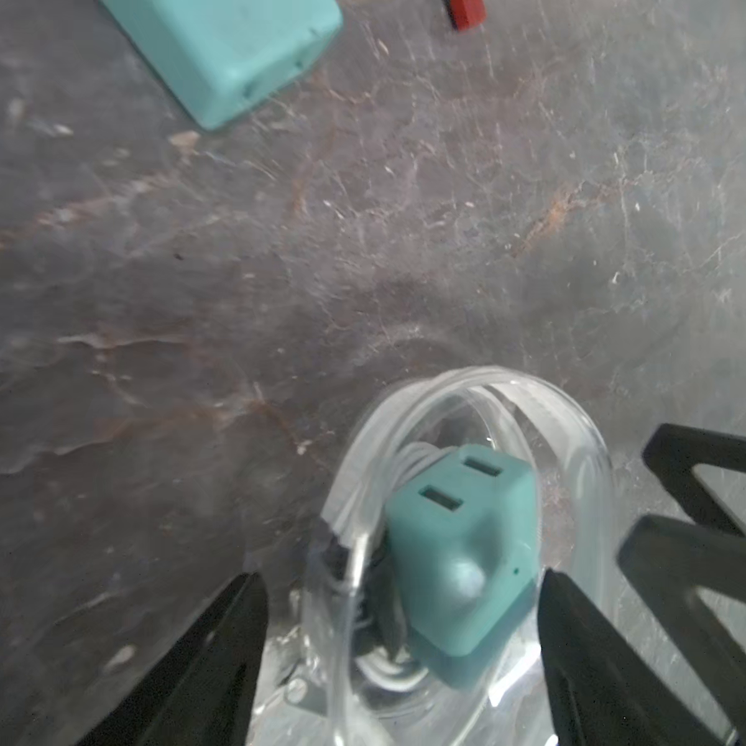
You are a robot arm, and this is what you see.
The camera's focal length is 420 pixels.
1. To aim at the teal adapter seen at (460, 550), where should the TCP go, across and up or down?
0.015 m right / 0.006 m up
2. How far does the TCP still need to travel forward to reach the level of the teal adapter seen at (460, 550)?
~0.007 m
